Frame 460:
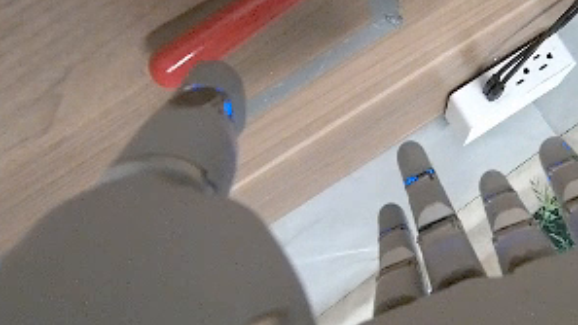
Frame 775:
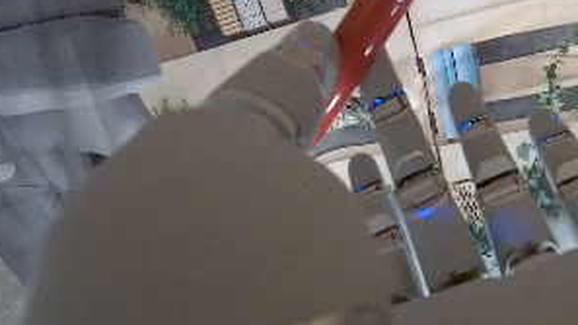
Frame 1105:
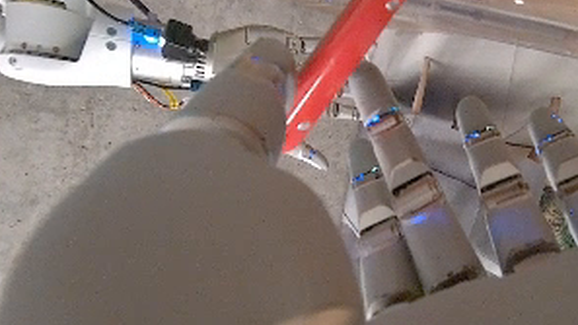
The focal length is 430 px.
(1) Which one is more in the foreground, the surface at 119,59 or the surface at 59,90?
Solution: Pretty sure it's the surface at 119,59.
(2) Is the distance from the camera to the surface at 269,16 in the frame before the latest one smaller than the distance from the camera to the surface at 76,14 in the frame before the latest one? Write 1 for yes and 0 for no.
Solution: 1
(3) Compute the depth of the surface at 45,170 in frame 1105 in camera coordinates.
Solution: Roughly 85.6 centimeters from the viewpoint.
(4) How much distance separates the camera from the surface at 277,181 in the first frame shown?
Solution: 40.6 centimeters.
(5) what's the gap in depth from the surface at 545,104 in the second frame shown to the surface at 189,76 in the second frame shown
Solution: The surface at 189,76 in the second frame shown sits 11.9 centimeters further back.
